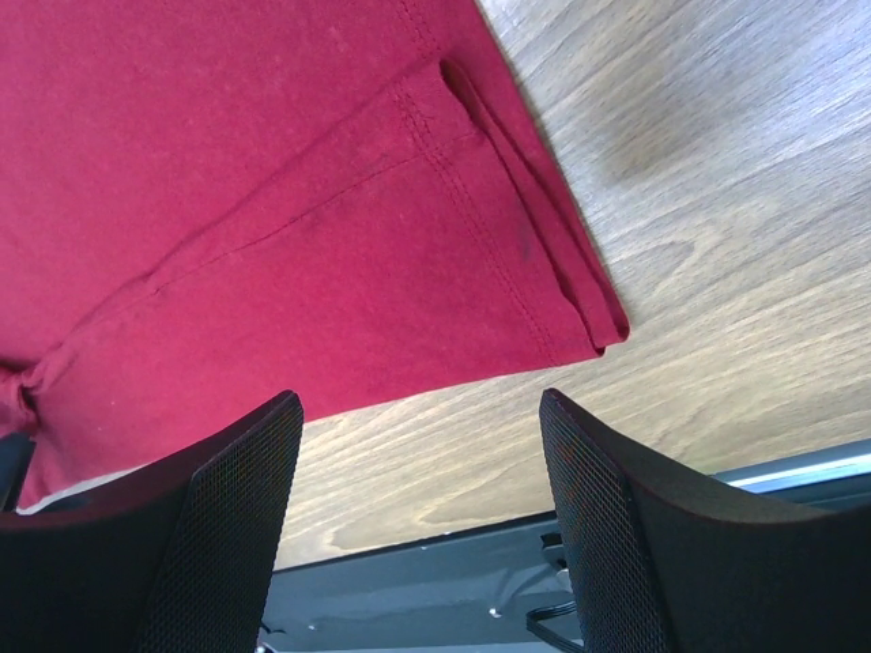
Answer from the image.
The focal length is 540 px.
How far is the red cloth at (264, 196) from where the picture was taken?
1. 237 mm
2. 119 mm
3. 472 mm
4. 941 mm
1
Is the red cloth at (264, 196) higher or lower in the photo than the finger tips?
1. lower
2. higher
2
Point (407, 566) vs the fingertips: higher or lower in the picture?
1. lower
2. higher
1
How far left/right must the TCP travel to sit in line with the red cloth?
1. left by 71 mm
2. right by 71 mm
1
